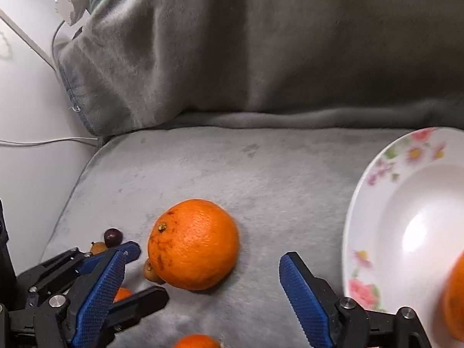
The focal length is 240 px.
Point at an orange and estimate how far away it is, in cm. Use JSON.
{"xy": [193, 245], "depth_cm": 15.4}
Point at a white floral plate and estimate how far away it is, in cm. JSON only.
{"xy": [395, 232], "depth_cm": 11.7}
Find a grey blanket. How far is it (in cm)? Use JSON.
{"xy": [285, 37], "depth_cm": 14.8}
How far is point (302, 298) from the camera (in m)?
0.084
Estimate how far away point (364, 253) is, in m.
0.115
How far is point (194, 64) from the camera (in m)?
0.210
